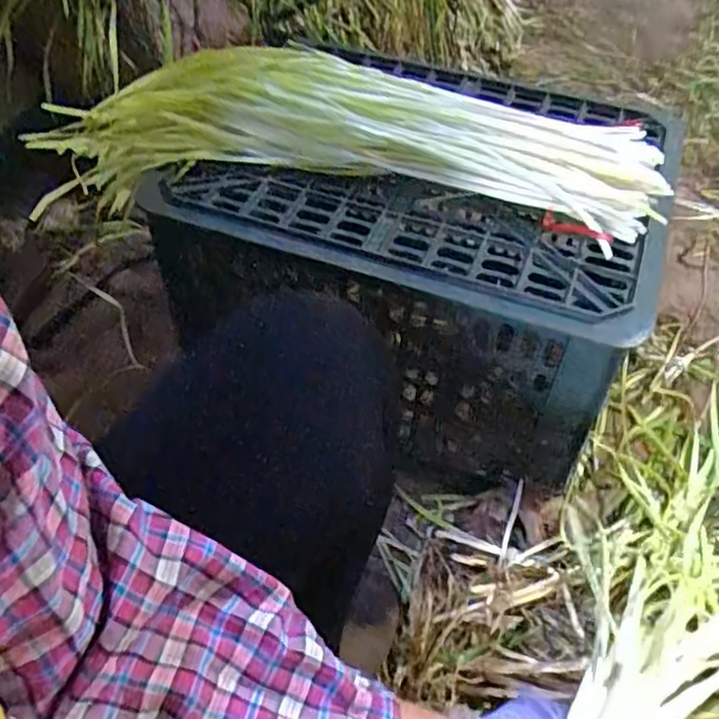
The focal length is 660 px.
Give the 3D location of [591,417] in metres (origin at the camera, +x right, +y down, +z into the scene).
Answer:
(0.229, 0.057, 0.653)

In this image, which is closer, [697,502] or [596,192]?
[596,192]

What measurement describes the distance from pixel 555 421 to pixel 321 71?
1.388 feet

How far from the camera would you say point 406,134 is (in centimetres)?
63.2

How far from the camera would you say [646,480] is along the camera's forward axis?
776mm

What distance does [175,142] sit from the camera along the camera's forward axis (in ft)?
2.28

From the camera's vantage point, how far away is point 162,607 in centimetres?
33.1

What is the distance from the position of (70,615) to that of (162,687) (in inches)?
2.75

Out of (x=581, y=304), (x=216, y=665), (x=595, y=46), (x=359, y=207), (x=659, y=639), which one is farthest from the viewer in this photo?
(x=595, y=46)

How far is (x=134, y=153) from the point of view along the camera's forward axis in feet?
2.30

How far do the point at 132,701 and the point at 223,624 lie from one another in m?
0.06

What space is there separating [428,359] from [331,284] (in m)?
0.13

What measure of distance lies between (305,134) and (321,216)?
0.303 ft

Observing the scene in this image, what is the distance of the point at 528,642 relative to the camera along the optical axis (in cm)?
66.0

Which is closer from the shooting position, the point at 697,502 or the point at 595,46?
the point at 697,502

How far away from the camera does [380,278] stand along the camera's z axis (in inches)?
23.13

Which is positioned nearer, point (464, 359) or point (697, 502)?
point (464, 359)

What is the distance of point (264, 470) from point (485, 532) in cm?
29.9

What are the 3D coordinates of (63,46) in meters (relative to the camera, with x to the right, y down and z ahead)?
(-0.405, -0.427, 0.906)

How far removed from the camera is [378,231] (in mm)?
621

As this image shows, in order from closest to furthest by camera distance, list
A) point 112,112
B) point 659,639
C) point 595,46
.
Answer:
point 659,639, point 112,112, point 595,46

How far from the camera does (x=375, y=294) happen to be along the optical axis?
608mm

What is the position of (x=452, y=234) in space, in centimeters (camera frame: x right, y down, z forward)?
(8.7, -11.8, 62.2)
